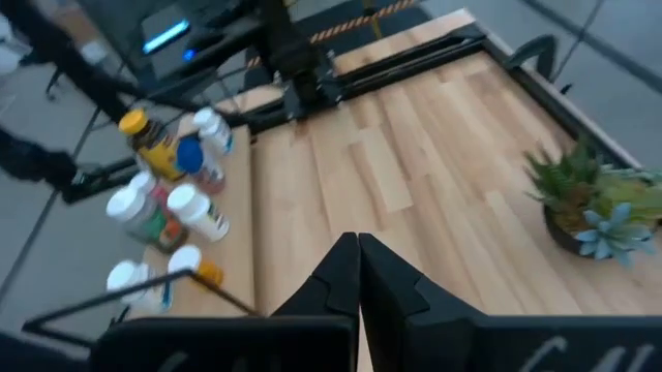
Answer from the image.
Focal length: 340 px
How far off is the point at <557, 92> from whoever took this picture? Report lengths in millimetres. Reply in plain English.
It's roughly 551 mm from the lens.
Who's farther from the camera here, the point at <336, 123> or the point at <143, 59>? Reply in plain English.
The point at <143, 59> lies farther out.
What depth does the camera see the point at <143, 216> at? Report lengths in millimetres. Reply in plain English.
I'd say 482 mm.
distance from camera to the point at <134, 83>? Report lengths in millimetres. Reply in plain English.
634 mm.
